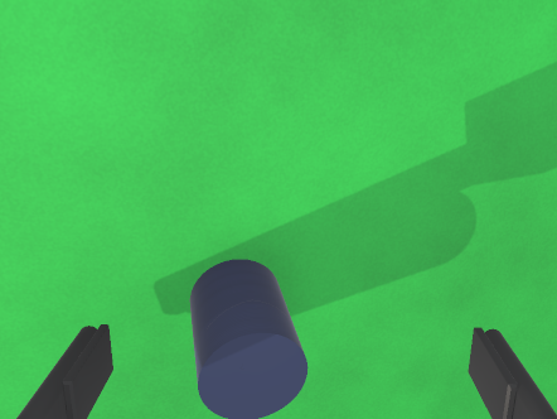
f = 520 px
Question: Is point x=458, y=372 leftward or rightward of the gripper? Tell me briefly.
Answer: From what I can see, right.

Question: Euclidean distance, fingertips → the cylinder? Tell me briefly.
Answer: Roughly 1.9 cm.

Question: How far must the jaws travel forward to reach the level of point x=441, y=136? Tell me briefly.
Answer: Estimated 2.4 cm.

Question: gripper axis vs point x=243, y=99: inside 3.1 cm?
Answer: no

